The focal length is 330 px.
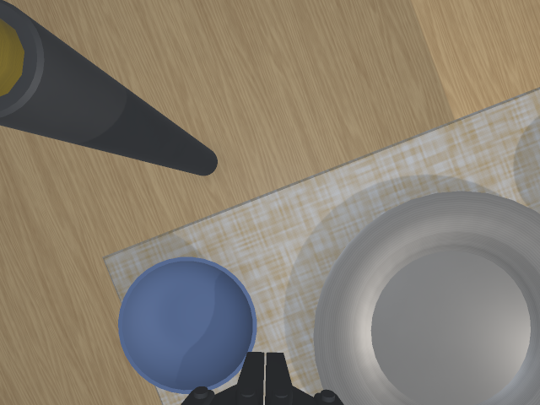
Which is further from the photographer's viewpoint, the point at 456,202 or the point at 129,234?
the point at 129,234

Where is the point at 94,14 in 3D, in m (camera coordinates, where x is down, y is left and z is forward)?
(-0.591, 0.551, 1.024)

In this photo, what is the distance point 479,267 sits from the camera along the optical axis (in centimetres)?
25.8

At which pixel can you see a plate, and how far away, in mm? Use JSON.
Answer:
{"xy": [435, 306], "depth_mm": 259}

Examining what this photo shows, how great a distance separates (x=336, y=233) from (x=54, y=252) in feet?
3.581

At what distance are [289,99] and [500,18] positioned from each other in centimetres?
70.9

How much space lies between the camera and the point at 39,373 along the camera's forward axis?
1057 mm

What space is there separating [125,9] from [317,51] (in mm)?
620

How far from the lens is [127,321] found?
24.4 centimetres

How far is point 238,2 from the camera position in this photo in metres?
1.023

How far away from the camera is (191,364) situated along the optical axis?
0.255 meters

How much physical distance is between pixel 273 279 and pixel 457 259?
0.147 m

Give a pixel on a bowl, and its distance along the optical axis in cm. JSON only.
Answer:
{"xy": [186, 325], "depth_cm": 25.9}

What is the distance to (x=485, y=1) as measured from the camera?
3.356 ft

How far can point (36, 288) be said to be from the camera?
41.30 inches

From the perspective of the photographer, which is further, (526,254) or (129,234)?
(129,234)

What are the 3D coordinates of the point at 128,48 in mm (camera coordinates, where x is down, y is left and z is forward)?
(-486, 446, 1027)

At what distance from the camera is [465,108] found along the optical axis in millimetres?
1033
